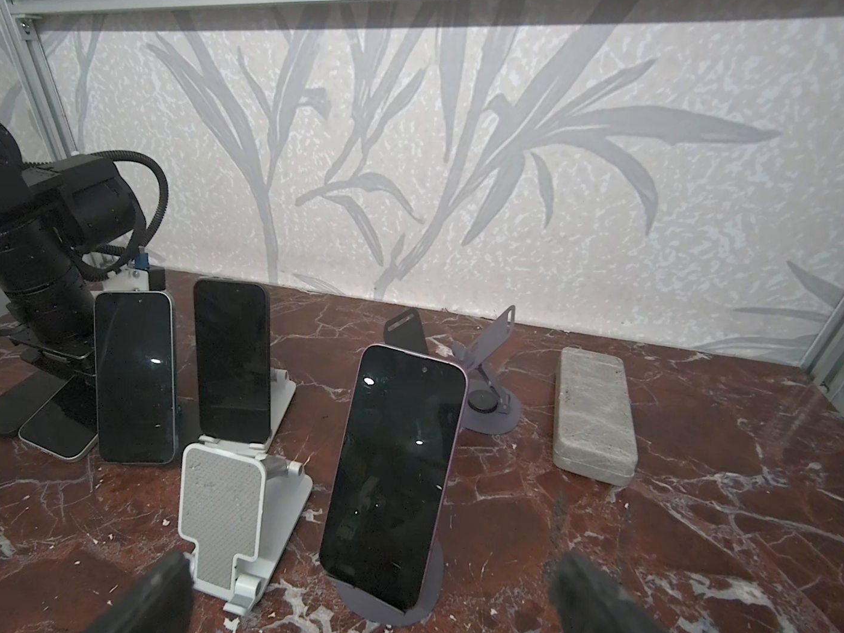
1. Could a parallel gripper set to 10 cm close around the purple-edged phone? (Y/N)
Y
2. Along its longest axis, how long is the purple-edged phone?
I'd say 14.5 cm.
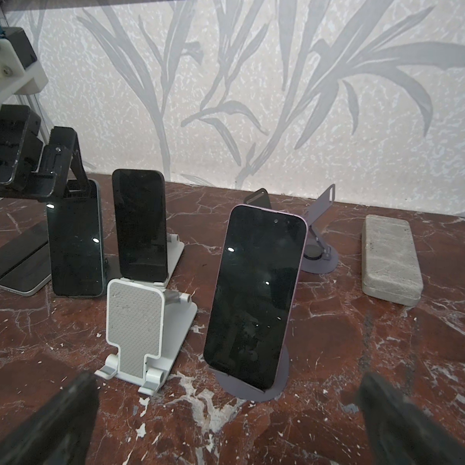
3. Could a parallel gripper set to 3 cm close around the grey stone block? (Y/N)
N
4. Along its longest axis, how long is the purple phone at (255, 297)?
I'd say 14.4 cm.
